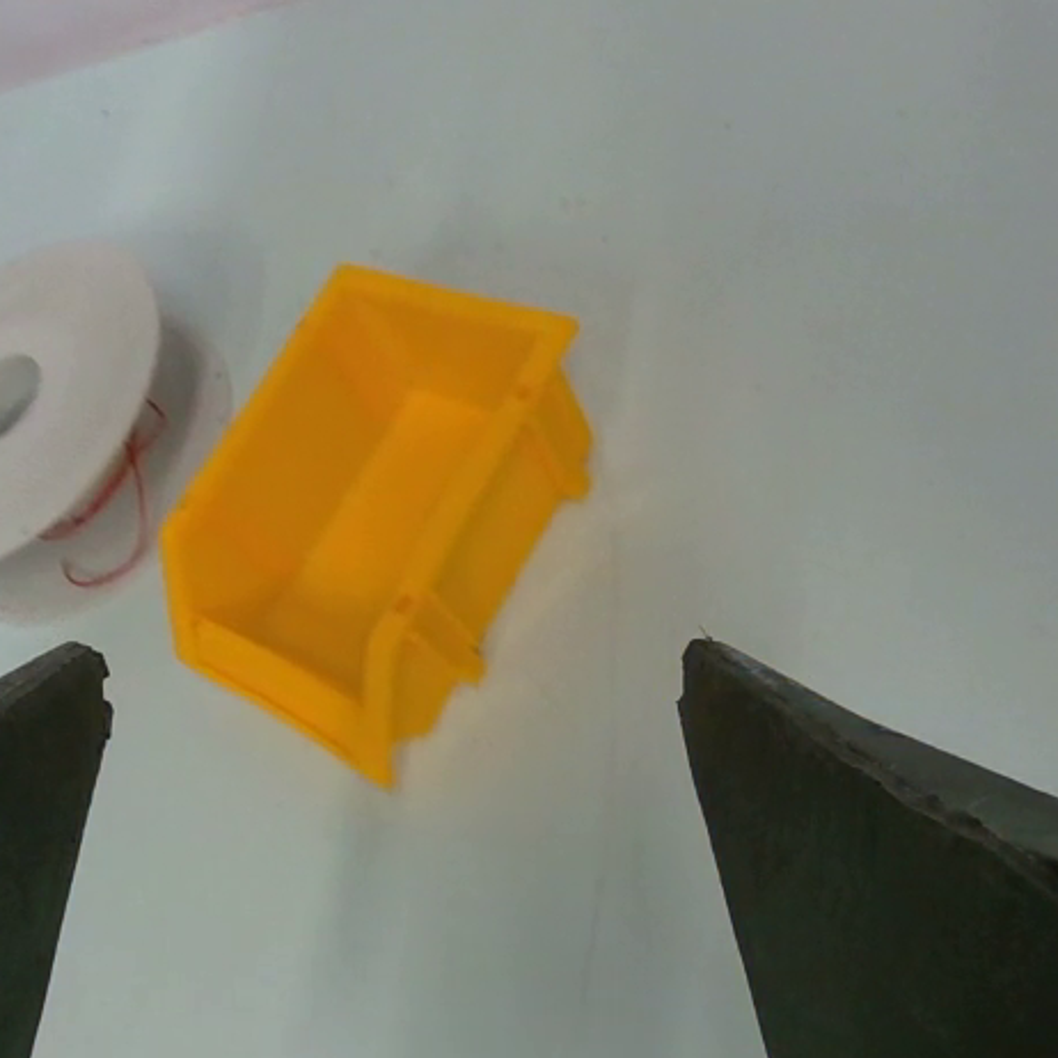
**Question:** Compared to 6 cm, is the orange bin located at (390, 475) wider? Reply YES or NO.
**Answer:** YES.

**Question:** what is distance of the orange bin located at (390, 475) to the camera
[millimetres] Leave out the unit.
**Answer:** 457

